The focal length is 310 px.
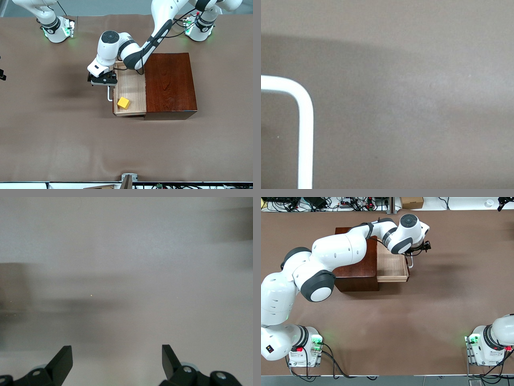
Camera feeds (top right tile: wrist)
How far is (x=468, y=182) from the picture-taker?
326 mm

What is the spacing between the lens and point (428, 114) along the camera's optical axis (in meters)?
0.329

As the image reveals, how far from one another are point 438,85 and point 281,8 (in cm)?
17.3

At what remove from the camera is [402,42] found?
335mm

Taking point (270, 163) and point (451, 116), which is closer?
point (270, 163)

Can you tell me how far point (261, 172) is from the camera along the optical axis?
0.288 meters

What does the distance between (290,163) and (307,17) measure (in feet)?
0.471

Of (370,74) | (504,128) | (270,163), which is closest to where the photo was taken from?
(270,163)

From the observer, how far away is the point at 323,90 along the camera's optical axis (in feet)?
1.020

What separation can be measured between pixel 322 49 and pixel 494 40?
0.192 metres

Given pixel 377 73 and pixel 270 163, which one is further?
pixel 377 73

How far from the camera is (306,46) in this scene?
0.314m

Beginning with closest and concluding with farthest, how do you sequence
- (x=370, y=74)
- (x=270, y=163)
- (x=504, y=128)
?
1. (x=270, y=163)
2. (x=370, y=74)
3. (x=504, y=128)

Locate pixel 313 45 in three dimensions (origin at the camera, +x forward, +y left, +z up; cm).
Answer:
(31.6, 7.2, 4.7)

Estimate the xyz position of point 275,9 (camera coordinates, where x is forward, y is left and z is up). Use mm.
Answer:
(314, 106, 80)

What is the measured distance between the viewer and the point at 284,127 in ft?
0.978

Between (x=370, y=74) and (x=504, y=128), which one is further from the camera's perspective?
(x=504, y=128)

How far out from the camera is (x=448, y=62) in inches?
13.48

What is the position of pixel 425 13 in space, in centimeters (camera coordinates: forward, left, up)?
(34.6, -4.1, 8.7)

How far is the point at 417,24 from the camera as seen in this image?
0.342 m

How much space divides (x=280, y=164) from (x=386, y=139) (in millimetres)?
105

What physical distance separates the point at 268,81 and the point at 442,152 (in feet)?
0.731

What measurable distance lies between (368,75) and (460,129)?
114 mm
